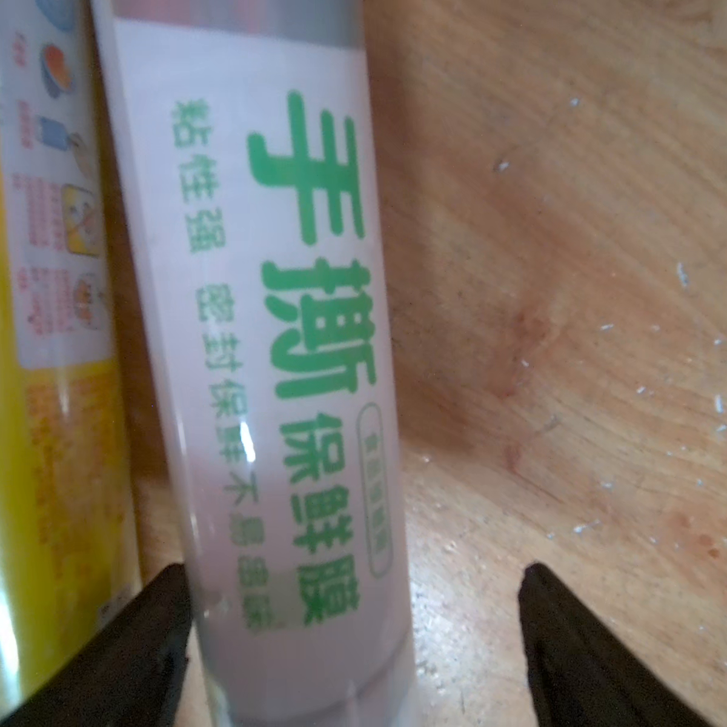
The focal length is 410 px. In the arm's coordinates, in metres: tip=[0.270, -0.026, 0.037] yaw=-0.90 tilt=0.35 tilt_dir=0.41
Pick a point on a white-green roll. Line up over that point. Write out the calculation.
White-green roll: pixel (267, 316)
Where the gripper would land: (350, 582)
Gap right in the picture ≈ -0.015 m
Gap up in the picture ≈ 0.059 m
Picture right, in the arm's axes = (cos(yaw), sin(yaw)) = (cos(-0.90), sin(-0.90)) = (0.622, -0.783)
Picture up, in the arm's axes = (-sin(yaw), cos(yaw)) = (0.783, 0.622)
Move = gap right × picture right + gap up × picture up = -0.015 × (0.622, -0.783) + 0.059 × (0.783, 0.622) = (0.037, 0.048) m
Goal = tip + move = (0.270, -0.026) + (0.037, 0.048) = (0.307, 0.022) m
Distance to move = √(0.037² + 0.048²) = 0.061 m
Lined up already (within 0.02 m)? 0.061 ≥ 0.02, so no
